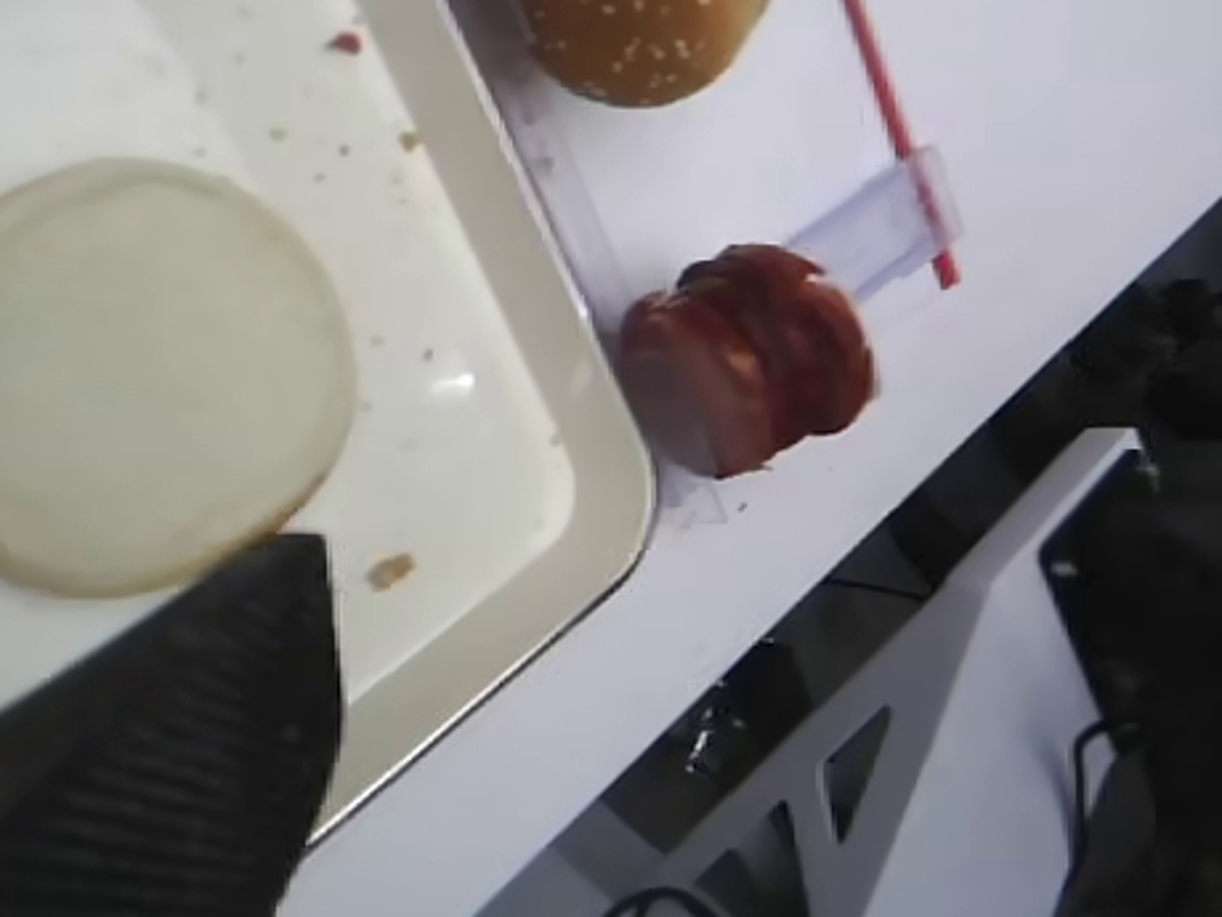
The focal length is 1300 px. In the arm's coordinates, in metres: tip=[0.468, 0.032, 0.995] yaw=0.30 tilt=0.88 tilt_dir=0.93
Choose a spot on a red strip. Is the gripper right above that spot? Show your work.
Red strip: at (899, 134)
Spot straight below the gripper: (19, 532)
Offset right in the picture ~ 0.289 m
Offset up in the picture ~ 0.132 m
Picture right, in the arm's axes = (cos(yaw), sin(yaw)) = (cos(0.30), sin(0.30)) = (0.955, 0.296)
Picture up, in the arm's axes = (-sin(yaw), cos(yaw)) = (-0.296, 0.955)
Move = offset right * picture right + offset up * picture up = 0.289 * (0.955, 0.296) + 0.132 * (-0.296, 0.955) = (0.237, 0.212) m
New position = tip + move = (0.468, 0.032) + (0.237, 0.212) = (0.705, 0.244) m
Length of the move = sqrt(0.237**2 + 0.212**2) = 0.318 m
Lined up (within 0.02 m)? 0.318 >= 0.02, so no
